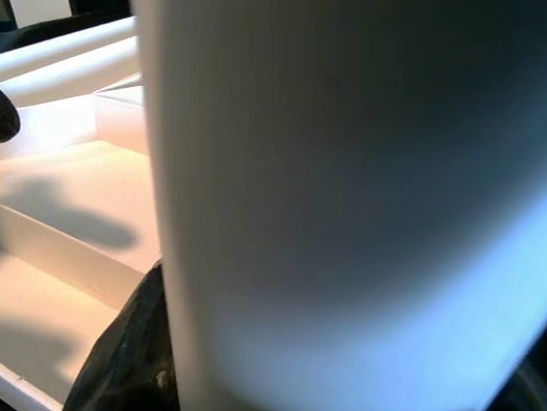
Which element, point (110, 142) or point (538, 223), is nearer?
point (538, 223)

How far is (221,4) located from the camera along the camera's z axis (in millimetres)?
45

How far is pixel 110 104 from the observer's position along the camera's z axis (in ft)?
0.948

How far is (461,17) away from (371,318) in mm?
37

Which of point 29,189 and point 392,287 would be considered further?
point 29,189

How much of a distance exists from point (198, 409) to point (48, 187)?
210 millimetres

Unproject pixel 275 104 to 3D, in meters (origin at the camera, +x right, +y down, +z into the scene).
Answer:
(0.000, -0.011, 0.047)

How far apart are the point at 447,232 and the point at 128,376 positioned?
0.155 feet

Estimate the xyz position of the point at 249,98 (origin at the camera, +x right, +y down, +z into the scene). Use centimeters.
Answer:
(-0.3, -1.2, 4.7)

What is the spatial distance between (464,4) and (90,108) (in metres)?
0.297

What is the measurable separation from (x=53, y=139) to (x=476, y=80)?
285 mm

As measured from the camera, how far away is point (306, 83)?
0.045 m

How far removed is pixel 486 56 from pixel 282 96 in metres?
0.021

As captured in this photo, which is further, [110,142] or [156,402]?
[110,142]

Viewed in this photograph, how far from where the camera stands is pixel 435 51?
4.3 cm

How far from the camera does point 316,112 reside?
0.046 m

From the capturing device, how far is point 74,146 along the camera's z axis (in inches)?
10.89

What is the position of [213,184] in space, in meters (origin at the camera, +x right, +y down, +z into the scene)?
(-0.008, -0.003, 0.053)

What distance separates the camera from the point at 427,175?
0.048 m

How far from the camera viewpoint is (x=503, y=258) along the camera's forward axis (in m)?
0.054

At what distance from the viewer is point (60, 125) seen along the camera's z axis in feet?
0.908
